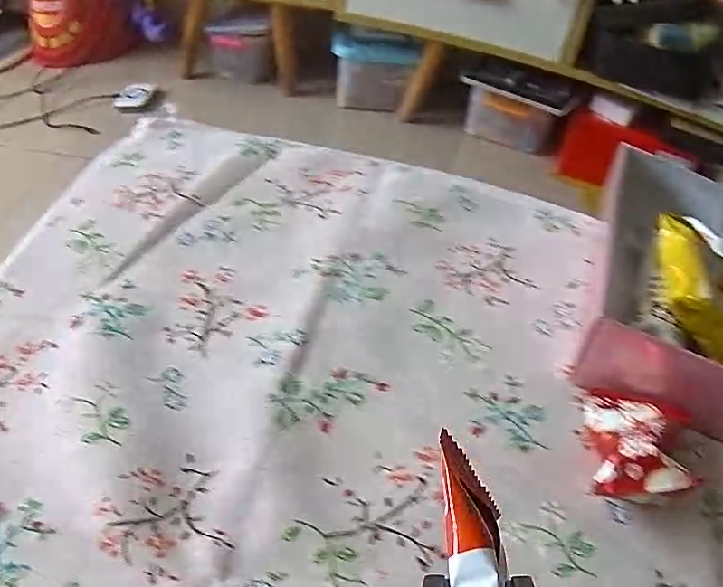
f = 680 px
Give me the depth of pixel (83, 445). Tell me briefly. From the lens, pixel (83, 445) is about 25.9 cm away.
Find the real distance, not the image one, between pixel (700, 524) and pixel (505, 521). Tell me briefly. Between pixel (700, 524) and pixel (505, 521), the distance is 9.5 cm.
please estimate depth for pixel (381, 132)
Tell me briefly. The distance between the lens and pixel (381, 132) is 115.1 cm.
Tell me by how much pixel (649, 164) is farther from the camera than pixel (560, 558). Use a full sentence. Subtracting the depth of pixel (560, 558) from that of pixel (649, 164) gives 17.5 cm.
For this image, determine the depth of pixel (700, 524). Tell me briefly. Judging by eye, pixel (700, 524) is 26.0 cm from the camera.
depth of pixel (505, 521)
Tell me briefly. The depth of pixel (505, 521) is 25.3 cm.
Give me the depth of pixel (687, 449). Tell me briefly. Pixel (687, 449) appears at a camera distance of 29.1 cm.
